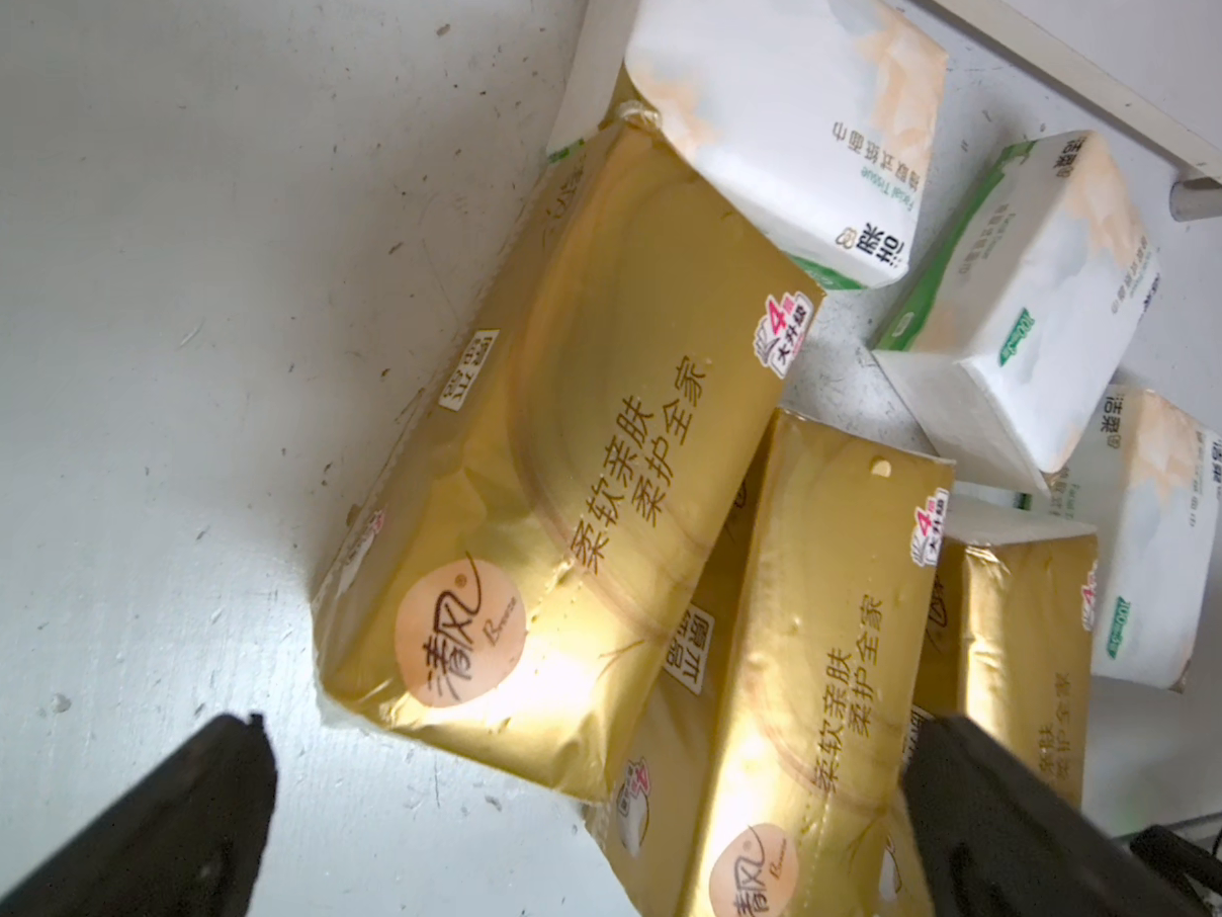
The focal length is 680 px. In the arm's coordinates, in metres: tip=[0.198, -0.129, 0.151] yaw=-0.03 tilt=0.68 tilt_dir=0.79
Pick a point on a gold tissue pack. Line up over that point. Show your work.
Gold tissue pack: pixel (511, 577)
Going straight down, the gripper lands at: (448, 603)
Offset right in the image ≈ 0.015 m
Offset up in the image ≈ 0.004 m
Image right, in the arm's axes = (cos(yaw), sin(yaw)) = (cos(-0.03), sin(-0.03)) = (1.000, -0.030)
Image up, in the arm's axes = (-sin(yaw), cos(yaw)) = (0.030, 1.000)
Move = offset right × image right + offset up × image up = 0.015 × (1.000, -0.030) + 0.004 × (0.030, 1.000) = (0.015, 0.004) m
Target = tip + move = (0.198, -0.129) + (0.015, 0.004) = (0.213, -0.125) m
Distance to move = √(0.015² + 0.004²) = 0.016 m
Lined up already (within 0.02 m)? 0.016 < 0.02, so yes
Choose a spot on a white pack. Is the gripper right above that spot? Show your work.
White pack: pixel (1011, 332)
Going straight down, the gripper lands at: (448, 603)
Offset right in the image ≈ 0.239 m
Offset up in the image ≈ 0.065 m
Image right, in the arm's axes = (cos(yaw), sin(yaw)) = (cos(-0.03), sin(-0.03)) = (1.000, -0.030)
Image up, in the arm's axes = (-sin(yaw), cos(yaw)) = (0.030, 1.000)
Move = offset right × image right + offset up × image up = 0.239 × (1.000, -0.030) + 0.065 × (0.030, 1.000) = (0.241, 0.058) m
Target = tip + move = (0.198, -0.129) + (0.241, 0.058) = (0.439, -0.071) m
Distance to move = √(0.241² + 0.058²) = 0.248 m
Lined up (within 0.02 m)? 0.248 ≥ 0.02, so no
